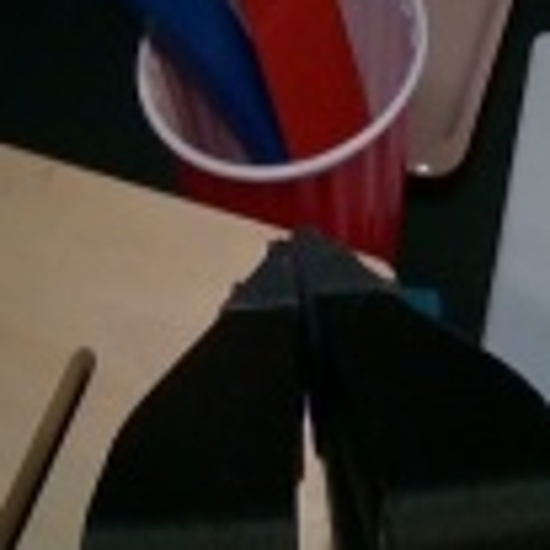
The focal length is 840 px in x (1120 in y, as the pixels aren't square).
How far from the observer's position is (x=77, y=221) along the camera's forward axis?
25.1cm

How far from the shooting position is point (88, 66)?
452mm

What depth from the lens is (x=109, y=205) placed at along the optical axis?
0.25 meters

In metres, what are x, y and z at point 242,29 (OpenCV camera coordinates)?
(-0.012, -0.068, 0.305)

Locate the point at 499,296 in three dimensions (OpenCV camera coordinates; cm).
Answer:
(9.2, 0.6, 34.6)

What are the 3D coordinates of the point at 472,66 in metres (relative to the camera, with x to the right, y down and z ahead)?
(0.098, -0.077, 0.408)

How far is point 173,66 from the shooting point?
0.965 ft

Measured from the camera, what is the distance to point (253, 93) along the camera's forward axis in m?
0.30

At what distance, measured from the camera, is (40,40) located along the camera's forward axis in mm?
469

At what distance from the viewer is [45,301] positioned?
9.40 inches

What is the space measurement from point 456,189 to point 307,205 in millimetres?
138

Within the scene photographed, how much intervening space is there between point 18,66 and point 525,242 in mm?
280

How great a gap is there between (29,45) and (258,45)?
0.713 feet

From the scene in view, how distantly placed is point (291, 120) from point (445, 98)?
12.3 centimetres

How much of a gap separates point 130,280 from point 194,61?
0.08 metres

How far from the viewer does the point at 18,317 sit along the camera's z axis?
0.24m

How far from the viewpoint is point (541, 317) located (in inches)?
13.38
